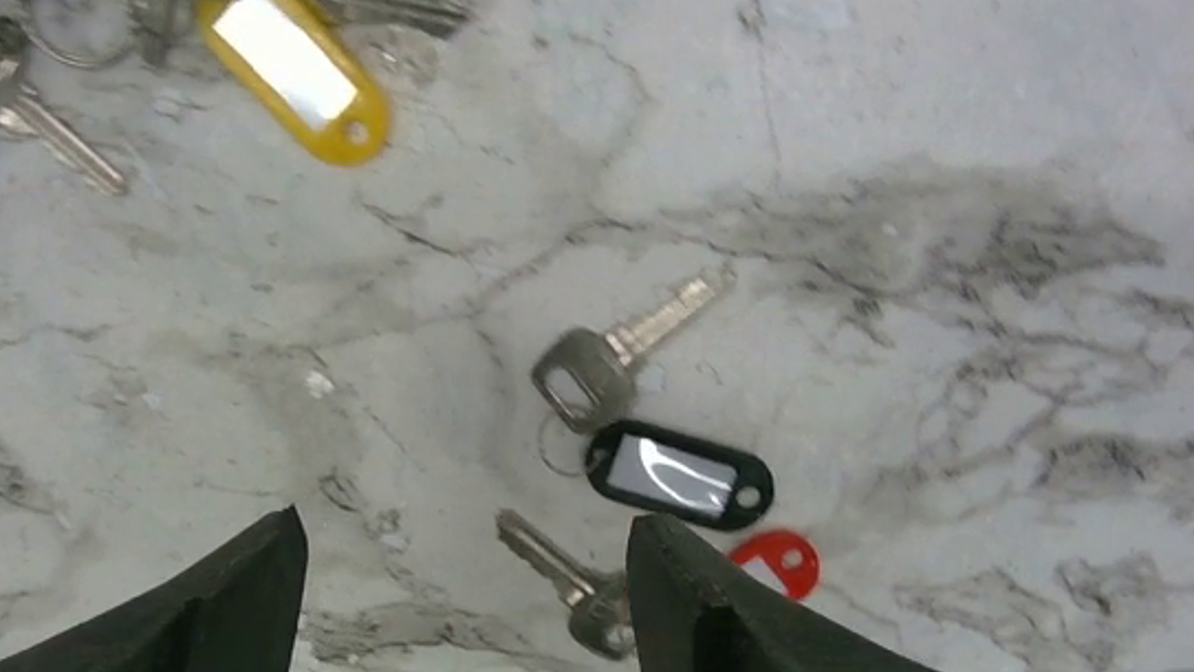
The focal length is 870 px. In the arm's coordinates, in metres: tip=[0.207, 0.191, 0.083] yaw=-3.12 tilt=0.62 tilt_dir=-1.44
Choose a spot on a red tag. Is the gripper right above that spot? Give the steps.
Red tag: pixel (780, 558)
Spot straight below the gripper: (495, 422)
Offset right in the image ~ 0.073 m
Offset up in the image ~ -0.036 m
Image right, in the arm's axes = (cos(yaw), sin(yaw)) = (cos(-3.12), sin(-3.12)) = (-1.000, -0.022)
Image up, in the arm's axes = (-sin(yaw), cos(yaw)) = (0.022, -1.000)
Move = offset right * image right + offset up * image up = 0.073 * (-1.000, -0.022) + (-0.036) * (0.022, -1.000) = (-0.074, 0.034) m
Target = tip + move = (0.207, 0.191) + (-0.074, 0.034) = (0.133, 0.225) m
Length of the move = sqrt((-0.074)**2 + 0.034**2) = 0.081 m
Lined up (within 0.02 m)? 0.081 >= 0.02, so no
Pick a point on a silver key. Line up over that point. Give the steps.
Silver key: pixel (584, 375)
Spot straight below the gripper: (495, 422)
Offset right in the image ~ 0.022 m
Offset up in the image ~ 0.012 m
Image right, in the arm's axes = (cos(yaw), sin(yaw)) = (cos(-3.12), sin(-3.12)) = (-1.000, -0.022)
Image up, in the arm's axes = (-sin(yaw), cos(yaw)) = (0.022, -1.000)
Move = offset right * image right + offset up * image up = 0.022 * (-1.000, -0.022) + 0.012 * (0.022, -1.000) = (-0.022, -0.012) m
Target = tip + move = (0.207, 0.191) + (-0.022, -0.012) = (0.185, 0.179) m
Length of the move = sqrt((-0.022)**2 + (-0.012)**2) = 0.025 m
Lined up to begin with (within 0.02 m)? 0.025 >= 0.02, so no
